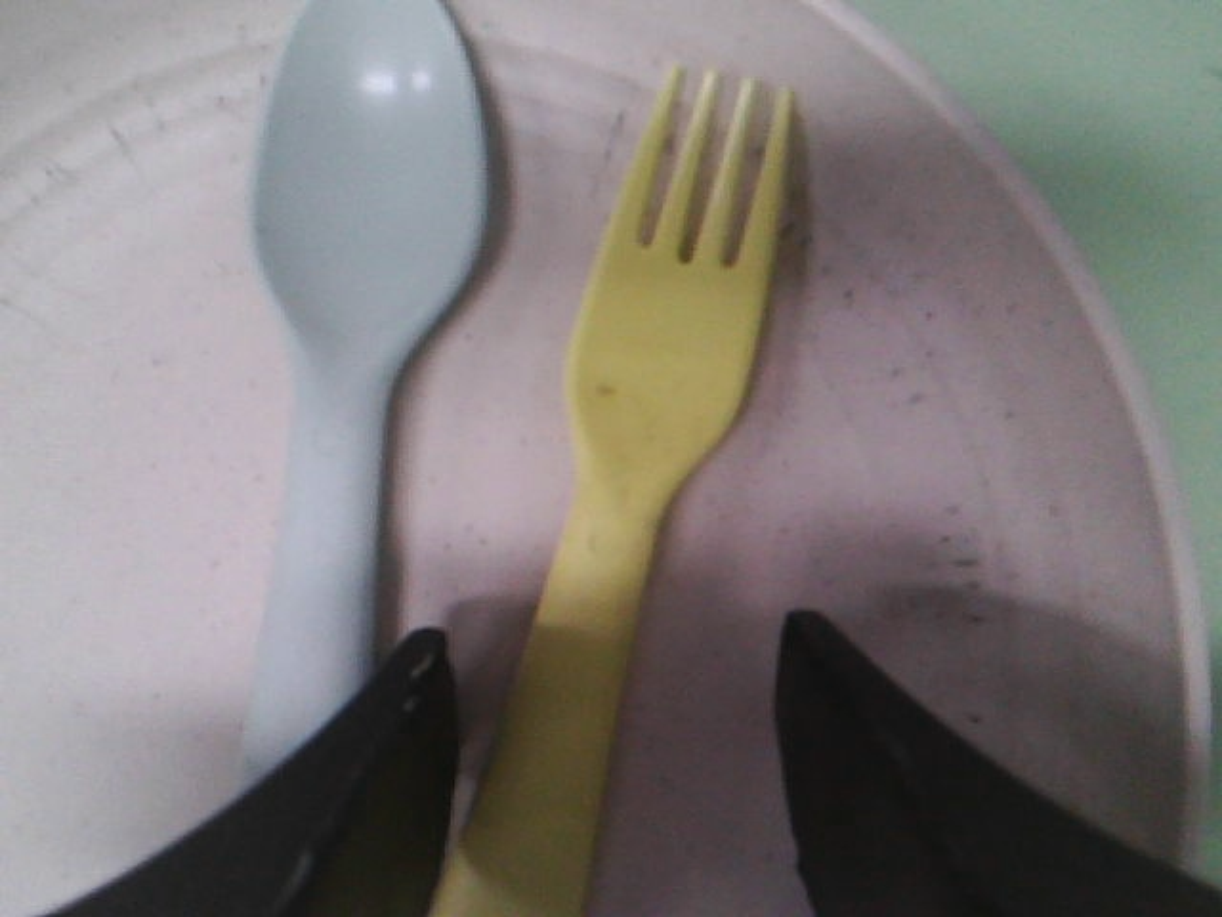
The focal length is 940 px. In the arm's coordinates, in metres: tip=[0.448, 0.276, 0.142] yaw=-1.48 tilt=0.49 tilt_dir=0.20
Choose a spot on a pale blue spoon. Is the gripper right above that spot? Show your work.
Pale blue spoon: pixel (371, 182)
Going straight down, the gripper lands at: (632, 686)
Error right in the image ≈ -0.034 m
Error up in the image ≈ 0.069 m
Image right, in the arm's axes = (cos(yaw), sin(yaw)) = (cos(-1.48), sin(-1.48)) = (0.091, -0.996)
Image up, in the arm's axes = (-sin(yaw), cos(yaw)) = (0.996, 0.091)
Move = error right · image right + error up · image up = -0.034 · (0.091, -0.996) + 0.069 · (0.996, 0.091) = (0.066, 0.040) m
Goal = tip + move = (0.448, 0.276) + (0.066, 0.040) = (0.514, 0.316) m
Distance to move = √(0.066² + 0.040²) = 0.077 m
Lined up (within 0.02 m)? 0.077 ≥ 0.02, so no
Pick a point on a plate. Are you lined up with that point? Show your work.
Plate: pixel (940, 472)
Going straight down, the gripper lands at: (632, 686)
Error right in the image ≈ 0.045 m
Error up in the image ≈ 0.028 m
Image right, in the arm's axes = (cos(yaw), sin(yaw)) = (cos(-1.48), sin(-1.48)) = (0.091, -0.996)
Image up, in the arm's axes = (-sin(yaw), cos(yaw)) = (0.996, 0.091)
Move = error right · image right + error up · image up = 0.045 · (0.091, -0.996) + 0.028 · (0.996, 0.091) = (0.032, -0.042) m
Goal = tip + move = (0.448, 0.276) + (0.032, -0.042) = (0.480, 0.234) m
Distance to move = √(0.032² + (-0.042)²) = 0.053 m
Lined up (within 0.02 m)? 0.053 ≥ 0.02, so no
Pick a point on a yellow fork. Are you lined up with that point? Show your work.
Yellow fork: pixel (669, 323)
Going straight down, the gripper lands at: (632, 686)
Error right in the image ≈ 0.007 m
Error up in the image ≈ 0.050 m
Image right, in the arm's axes = (cos(yaw), sin(yaw)) = (cos(-1.48), sin(-1.48)) = (0.091, -0.996)
Image up, in the arm's axes = (-sin(yaw), cos(yaw)) = (0.996, 0.091)
Move = error right · image right + error up · image up = 0.007 · (0.091, -0.996) + 0.050 · (0.996, 0.091) = (0.050, -0.002) m
Goal = tip + move = (0.448, 0.276) + (0.050, -0.002) = (0.498, 0.274) m
Distance to move = √(0.050² + (-0.002)²) = 0.050 m
Lined up (within 0.02 m)? 0.050 ≥ 0.02, so no
